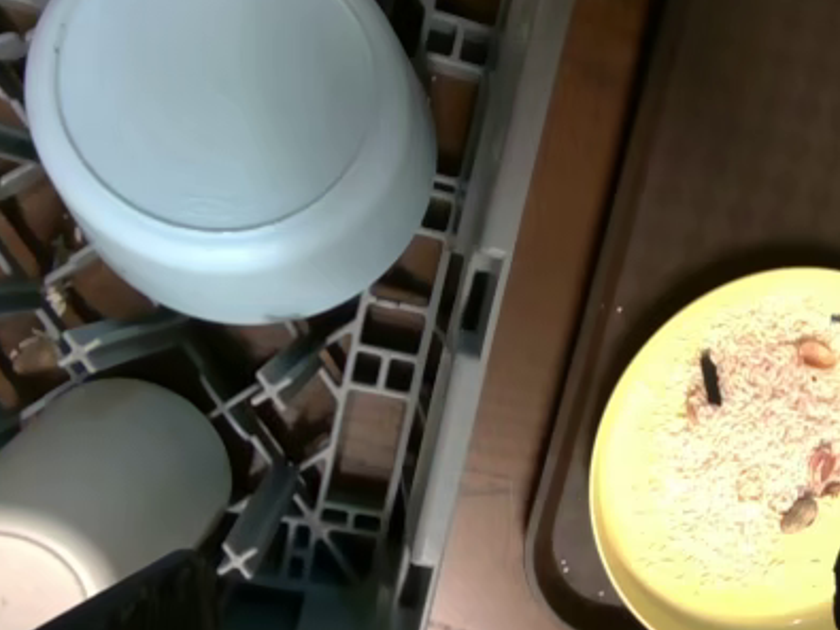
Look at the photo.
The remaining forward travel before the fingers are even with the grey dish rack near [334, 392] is 0.17 m.
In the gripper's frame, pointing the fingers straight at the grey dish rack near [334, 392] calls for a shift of 0.07 m left and 0.07 m down.
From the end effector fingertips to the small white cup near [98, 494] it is 0.16 m.
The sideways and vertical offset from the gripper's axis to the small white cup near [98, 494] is 0.12 m left and 0.06 m down.
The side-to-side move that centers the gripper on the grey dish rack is 0.07 m left.
